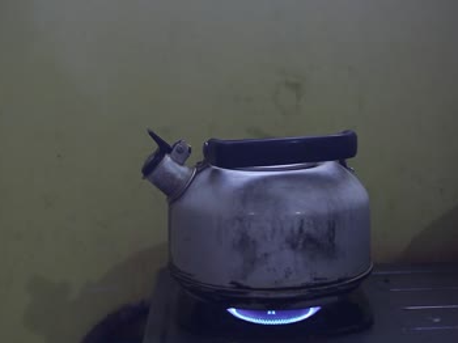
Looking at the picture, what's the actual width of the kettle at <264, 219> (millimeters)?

237 mm

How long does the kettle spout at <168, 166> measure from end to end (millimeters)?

76 mm

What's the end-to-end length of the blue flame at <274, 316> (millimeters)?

95 mm

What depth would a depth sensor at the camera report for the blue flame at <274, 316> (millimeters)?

999 mm

